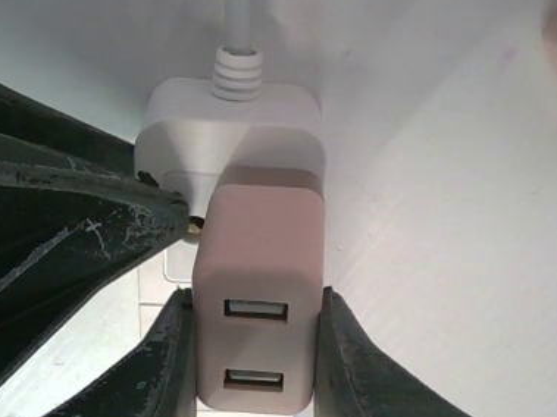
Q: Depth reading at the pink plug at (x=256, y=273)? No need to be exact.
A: 12 cm, roughly.
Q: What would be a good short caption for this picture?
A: Gripper holding a pink plug-like block
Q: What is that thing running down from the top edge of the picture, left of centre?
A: A white cable
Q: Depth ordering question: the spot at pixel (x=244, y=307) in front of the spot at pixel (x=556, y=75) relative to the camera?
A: Yes
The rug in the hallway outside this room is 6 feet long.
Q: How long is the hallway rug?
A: The hallway rug is 6 feet long.
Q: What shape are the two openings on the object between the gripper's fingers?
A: Rectangular
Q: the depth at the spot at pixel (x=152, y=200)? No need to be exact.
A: 14 cm.
